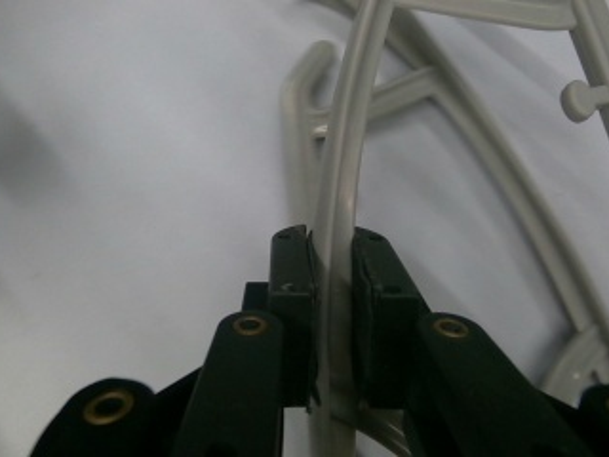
range to the spot at column 282, row 141 (metres): 0.157
the spot at column 547, row 200 depth value (metres): 0.158
camera range to the spot at column 408, row 406 (metres): 0.075
nearest to cam (the spot at column 29, row 168|the spot at column 558, row 84): spot at column 29, row 168
